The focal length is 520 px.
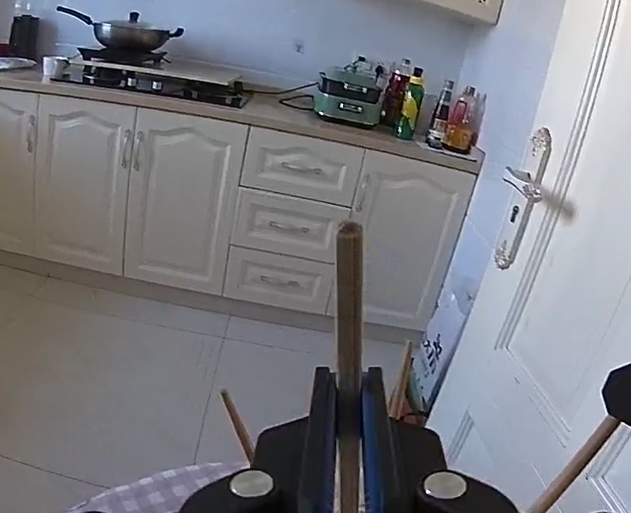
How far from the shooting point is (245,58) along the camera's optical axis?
2.13 m

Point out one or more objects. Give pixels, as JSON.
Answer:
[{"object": "chopstick", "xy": [347, 324]}]

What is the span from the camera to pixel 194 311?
6.451 feet

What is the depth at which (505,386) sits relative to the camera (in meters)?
0.81

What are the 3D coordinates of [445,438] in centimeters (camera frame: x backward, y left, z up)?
(-98.2, -25.5, -36.4)

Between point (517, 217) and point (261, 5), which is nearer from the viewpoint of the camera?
point (517, 217)

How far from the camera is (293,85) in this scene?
2.19m

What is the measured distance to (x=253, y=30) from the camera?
2.08 metres

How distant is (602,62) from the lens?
65.2 centimetres

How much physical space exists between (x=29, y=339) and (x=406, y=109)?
155.9cm

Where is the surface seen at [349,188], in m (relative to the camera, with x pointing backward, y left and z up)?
(-1.812, -0.117, 0.238)

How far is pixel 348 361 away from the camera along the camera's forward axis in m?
0.12

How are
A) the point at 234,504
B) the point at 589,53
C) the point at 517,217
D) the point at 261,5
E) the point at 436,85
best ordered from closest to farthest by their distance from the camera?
1. the point at 234,504
2. the point at 589,53
3. the point at 517,217
4. the point at 436,85
5. the point at 261,5

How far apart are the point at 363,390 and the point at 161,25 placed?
2304 millimetres

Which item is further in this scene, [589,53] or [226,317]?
[226,317]

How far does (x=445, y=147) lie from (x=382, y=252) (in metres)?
0.46

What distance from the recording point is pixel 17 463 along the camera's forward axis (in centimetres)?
111.5

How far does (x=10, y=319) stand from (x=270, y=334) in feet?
3.19
